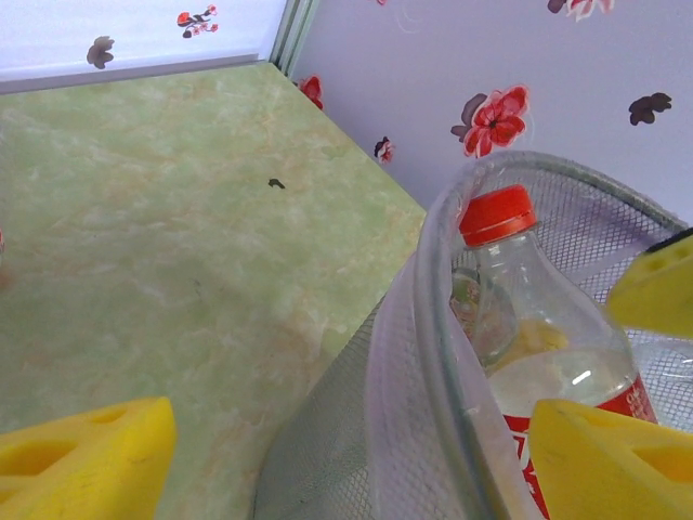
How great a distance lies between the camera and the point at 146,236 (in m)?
0.415

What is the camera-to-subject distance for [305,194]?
0.550m

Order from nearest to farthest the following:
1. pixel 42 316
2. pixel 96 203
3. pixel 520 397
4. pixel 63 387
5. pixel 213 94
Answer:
pixel 520 397 < pixel 63 387 < pixel 42 316 < pixel 96 203 < pixel 213 94

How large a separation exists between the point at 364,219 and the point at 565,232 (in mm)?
373

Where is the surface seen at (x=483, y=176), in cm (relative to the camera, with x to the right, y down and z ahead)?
(5.5, -3.3, 16.9)

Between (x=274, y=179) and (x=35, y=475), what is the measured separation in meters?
0.494

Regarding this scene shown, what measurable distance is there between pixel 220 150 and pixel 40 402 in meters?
0.337

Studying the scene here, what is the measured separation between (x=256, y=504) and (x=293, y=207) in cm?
32.4

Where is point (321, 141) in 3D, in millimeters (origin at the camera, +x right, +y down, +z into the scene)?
(-38, -176, 632)

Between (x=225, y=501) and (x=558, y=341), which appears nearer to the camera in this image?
(x=558, y=341)

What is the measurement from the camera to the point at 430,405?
0.104 metres

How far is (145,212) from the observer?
1.412 feet

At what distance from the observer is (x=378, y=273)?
20.46 inches

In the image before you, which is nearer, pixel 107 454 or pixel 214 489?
pixel 107 454

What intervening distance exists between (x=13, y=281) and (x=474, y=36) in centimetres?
58.8

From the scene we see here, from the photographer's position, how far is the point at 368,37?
2.154 ft

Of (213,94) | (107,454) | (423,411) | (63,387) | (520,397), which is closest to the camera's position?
(107,454)

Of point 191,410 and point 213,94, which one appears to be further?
point 213,94

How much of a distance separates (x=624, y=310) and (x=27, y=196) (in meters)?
0.469

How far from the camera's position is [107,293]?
36.7 cm

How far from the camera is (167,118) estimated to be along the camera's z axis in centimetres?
52.4

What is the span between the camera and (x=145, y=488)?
83 mm

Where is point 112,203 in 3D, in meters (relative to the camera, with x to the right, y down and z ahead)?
(-0.233, -0.056, 0.420)
